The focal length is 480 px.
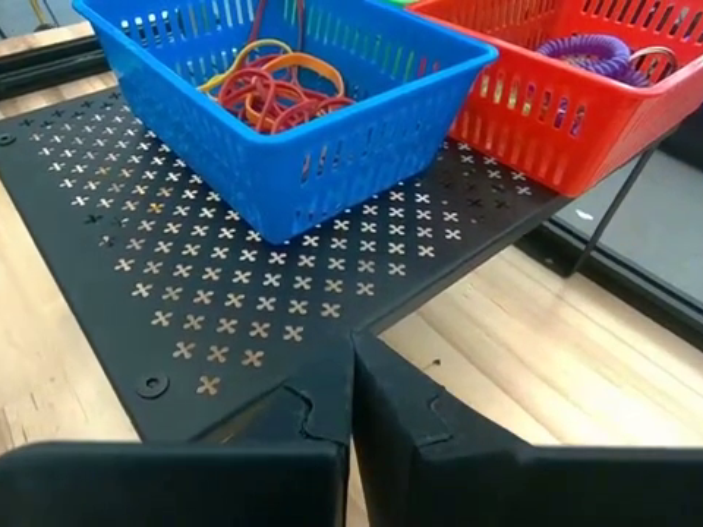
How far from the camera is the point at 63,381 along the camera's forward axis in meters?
0.281

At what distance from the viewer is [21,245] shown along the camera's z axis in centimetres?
35.8

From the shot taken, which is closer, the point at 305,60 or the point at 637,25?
the point at 305,60

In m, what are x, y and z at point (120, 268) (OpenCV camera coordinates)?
(-0.086, 0.002, 0.171)

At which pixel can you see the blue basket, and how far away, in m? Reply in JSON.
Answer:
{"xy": [284, 88], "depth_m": 0.226}

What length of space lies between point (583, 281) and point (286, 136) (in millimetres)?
317

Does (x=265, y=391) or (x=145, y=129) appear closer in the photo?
(x=265, y=391)

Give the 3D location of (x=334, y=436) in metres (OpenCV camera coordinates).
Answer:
(-0.002, 0.022, 0.060)

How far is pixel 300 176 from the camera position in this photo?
0.506 ft

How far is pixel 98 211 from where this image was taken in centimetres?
19.2

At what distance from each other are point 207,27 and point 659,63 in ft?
0.802

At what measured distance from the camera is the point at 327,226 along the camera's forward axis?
19.4cm

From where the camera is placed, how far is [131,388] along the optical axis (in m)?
0.137

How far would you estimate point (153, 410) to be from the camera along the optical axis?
133mm

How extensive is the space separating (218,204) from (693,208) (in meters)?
2.062

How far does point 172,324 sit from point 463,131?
0.163 m

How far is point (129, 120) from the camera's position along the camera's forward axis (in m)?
0.242

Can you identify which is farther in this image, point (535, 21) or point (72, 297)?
point (535, 21)
